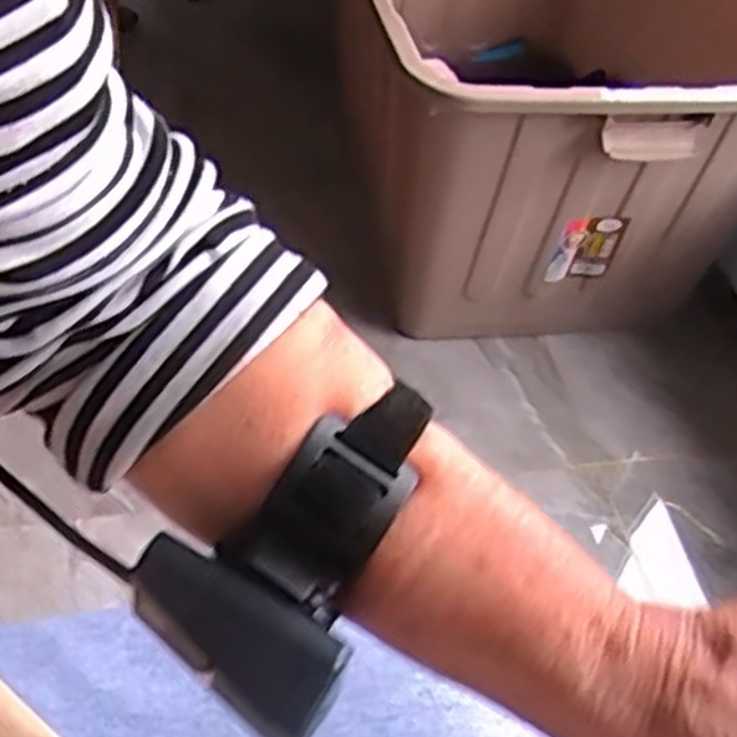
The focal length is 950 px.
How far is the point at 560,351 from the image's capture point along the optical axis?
1.336 metres

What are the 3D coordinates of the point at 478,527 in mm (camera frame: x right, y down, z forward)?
(32, 46, 284)

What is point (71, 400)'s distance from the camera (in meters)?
0.303

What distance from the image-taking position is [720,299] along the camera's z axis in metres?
1.335

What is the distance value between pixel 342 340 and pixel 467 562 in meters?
0.081

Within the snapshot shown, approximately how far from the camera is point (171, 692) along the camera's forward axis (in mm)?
490

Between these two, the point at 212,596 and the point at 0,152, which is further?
the point at 212,596

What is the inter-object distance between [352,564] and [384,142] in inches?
42.61

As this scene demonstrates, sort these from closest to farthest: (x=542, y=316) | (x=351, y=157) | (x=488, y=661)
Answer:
(x=488, y=661) < (x=542, y=316) < (x=351, y=157)

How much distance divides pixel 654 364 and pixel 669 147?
0.398 metres

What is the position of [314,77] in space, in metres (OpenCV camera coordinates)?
(-0.099, -0.531, 1.692)

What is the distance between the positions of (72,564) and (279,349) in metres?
0.888

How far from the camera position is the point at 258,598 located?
285 millimetres

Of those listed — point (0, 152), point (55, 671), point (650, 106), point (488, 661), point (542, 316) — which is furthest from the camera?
point (542, 316)

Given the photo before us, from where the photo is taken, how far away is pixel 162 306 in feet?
0.960

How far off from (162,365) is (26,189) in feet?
0.233

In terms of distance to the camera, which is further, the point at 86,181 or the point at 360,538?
the point at 360,538

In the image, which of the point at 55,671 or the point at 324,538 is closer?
the point at 324,538

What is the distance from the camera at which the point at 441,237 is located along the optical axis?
1.249 meters

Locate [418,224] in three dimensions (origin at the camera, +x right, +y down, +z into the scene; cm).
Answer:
(6.9, -20.0, 130.4)

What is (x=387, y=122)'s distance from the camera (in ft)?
4.187

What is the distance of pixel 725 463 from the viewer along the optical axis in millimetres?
1290

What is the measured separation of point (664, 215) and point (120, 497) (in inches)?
28.74
